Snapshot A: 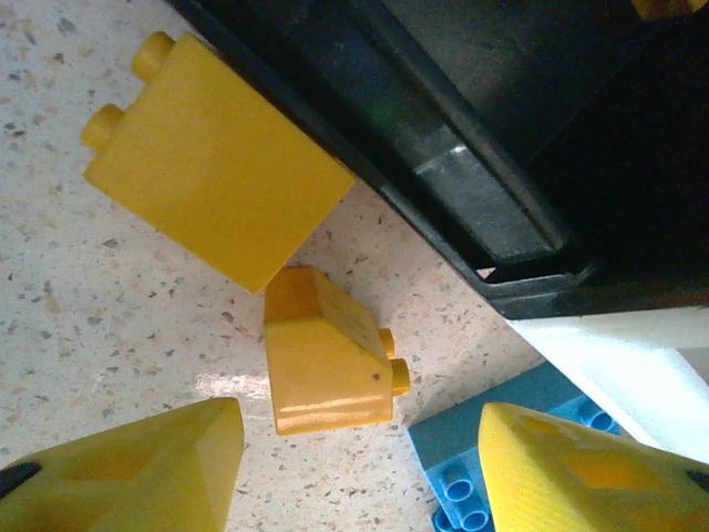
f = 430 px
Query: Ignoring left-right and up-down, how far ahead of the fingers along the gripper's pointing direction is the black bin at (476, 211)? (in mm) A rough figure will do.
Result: 11 mm.
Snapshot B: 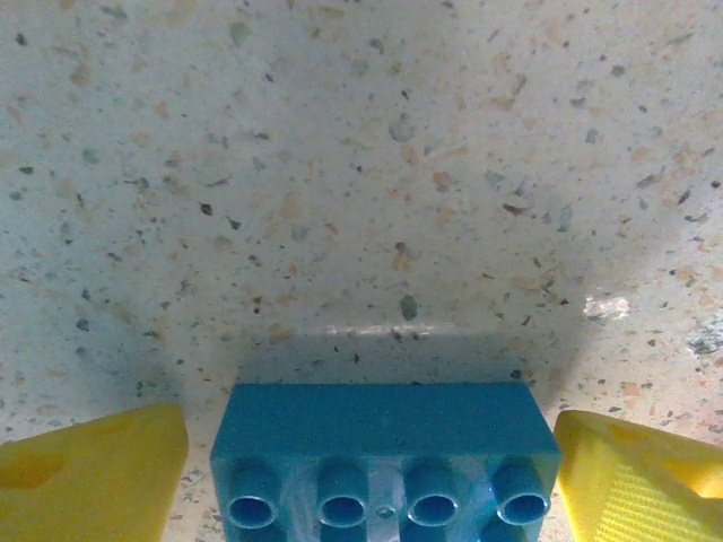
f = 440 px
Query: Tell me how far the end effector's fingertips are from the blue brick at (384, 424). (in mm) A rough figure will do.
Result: 10 mm.
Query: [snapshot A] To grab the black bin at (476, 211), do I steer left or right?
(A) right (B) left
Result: A
